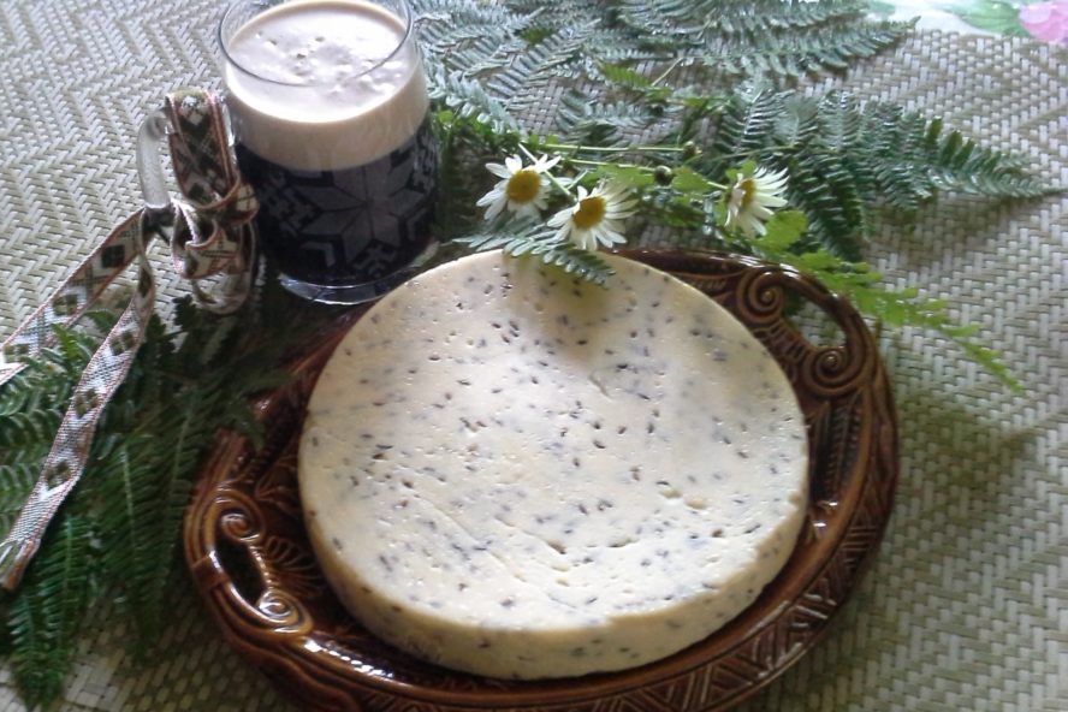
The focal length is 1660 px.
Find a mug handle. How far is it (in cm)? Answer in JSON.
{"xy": [153, 162], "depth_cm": 73.1}
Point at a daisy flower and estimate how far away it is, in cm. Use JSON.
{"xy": [595, 217], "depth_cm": 72.2}
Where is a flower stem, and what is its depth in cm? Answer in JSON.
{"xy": [607, 148], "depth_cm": 79.1}
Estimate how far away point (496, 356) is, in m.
0.690
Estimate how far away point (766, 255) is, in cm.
71.9
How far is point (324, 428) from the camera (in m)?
0.671
